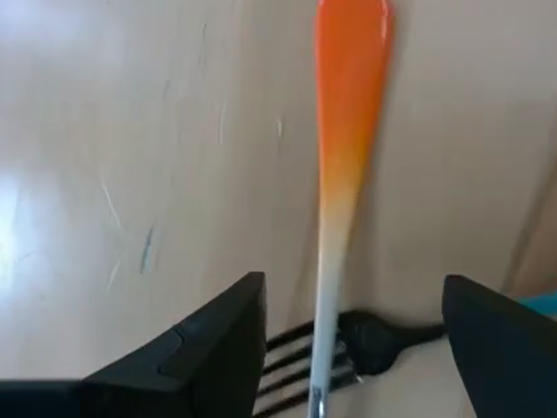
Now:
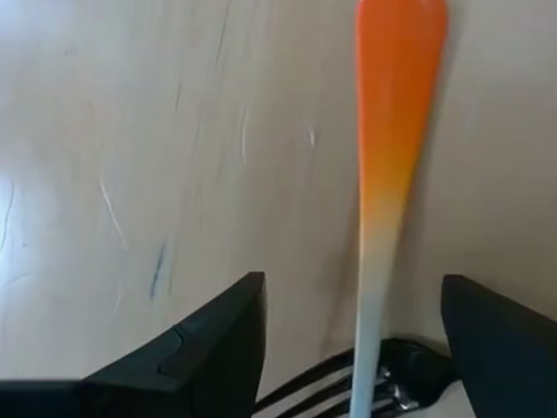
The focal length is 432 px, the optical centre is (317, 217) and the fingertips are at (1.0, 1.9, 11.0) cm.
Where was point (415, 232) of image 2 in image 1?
[369, 216]
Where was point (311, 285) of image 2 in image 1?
[282, 263]
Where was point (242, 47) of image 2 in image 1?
[220, 47]
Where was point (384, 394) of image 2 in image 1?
[343, 360]
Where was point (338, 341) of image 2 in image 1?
[304, 310]
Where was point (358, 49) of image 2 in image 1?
[317, 49]
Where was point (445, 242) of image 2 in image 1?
[398, 227]
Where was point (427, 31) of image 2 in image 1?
[375, 35]
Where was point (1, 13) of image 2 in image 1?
[18, 21]
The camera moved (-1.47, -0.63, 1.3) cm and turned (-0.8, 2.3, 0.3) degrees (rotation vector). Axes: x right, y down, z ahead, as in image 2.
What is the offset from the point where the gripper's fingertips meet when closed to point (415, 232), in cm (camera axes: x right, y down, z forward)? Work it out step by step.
Match in image 1: (369, 216)
Lens distortion: small
With the camera's turn undone = (369, 216) rotated by (0.8, -2.3, -0.3) degrees = (351, 210)
Shift in x = 351 − 415 = -64 px
Pixels from centre = 351 − 317 = 34 px
Depth = (focal length × move right − pixels from centre × move ahead) / shift = (432 × (-1.47) − 34 × 1.3) / (-64) = (-635.04 − 44.2) / (-64) = -679.24 / (-64) = 10.6 cm
Right of the camera = (x − centre x) × depth / focal length = (415 − 317) × 10.6 / 432 = 2.4 cm
Down from the camera = (y − centre y) × depth / focal length = (232 − 217) × 10.6 / 432 = 0.4 cm
Offset = (right, down, depth) − fingertips = (2.4, 0.4, 10.6) − (1.0, 1.9, 11.0) = (1.4, -1.5, -0.4) cm
Between the fingers? maybe
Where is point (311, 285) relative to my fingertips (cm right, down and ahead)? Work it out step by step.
Match in image 1: (282, 263)
Lens distortion: small
With the camera's turn undone = (282, 263) rotated by (0.8, -2.3, -0.3) degrees = (265, 257)
Shift in x = 265 − 311 = -46 px
Pixels from centre = 265 − 317 = -52 px
Depth = (focal length × move right − pixels from centre × move ahead) / shift = (432 × (-1.47) − (-52) × 1.3) / (-46) = (-635.04 − (-67.6)) / (-46) = -567.44 / (-46) = 12.3 cm
Right of the camera = (x − centre x) × depth / focal length = (311 − 317) × 12.3 / 432 = -0.2 cm
Down from the camera = (y − centre y) × depth / focal length = (285 − 217) × 12.3 / 432 = 1.9 cm
Offset = (right, down, depth) − fingertips = (-0.2, 1.9, 12.3) − (1.0, 1.9, 11.0) = (-1.2, 0.0, 1.3) cm
Between the fingers? maybe
